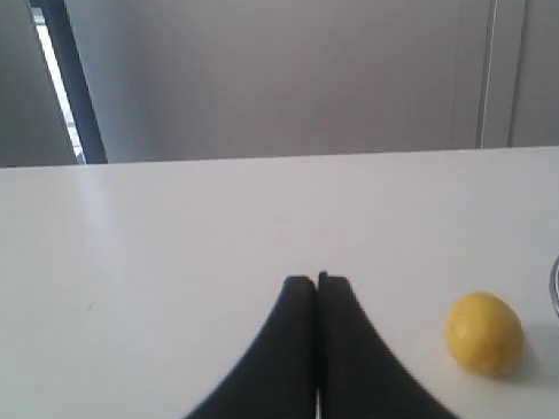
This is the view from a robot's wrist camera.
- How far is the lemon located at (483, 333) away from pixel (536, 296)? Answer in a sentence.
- distance from the lemon located at (483, 333) to pixel (536, 296) is roughly 12.7 centimeters
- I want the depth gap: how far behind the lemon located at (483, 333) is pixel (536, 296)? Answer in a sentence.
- Seen from the camera, pixel (536, 296) lies further off than the lemon located at (483, 333) by about 9.6 centimeters.
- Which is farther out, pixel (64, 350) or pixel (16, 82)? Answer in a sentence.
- Of pixel (64, 350) and pixel (16, 82), the more distant from the viewpoint is pixel (16, 82).
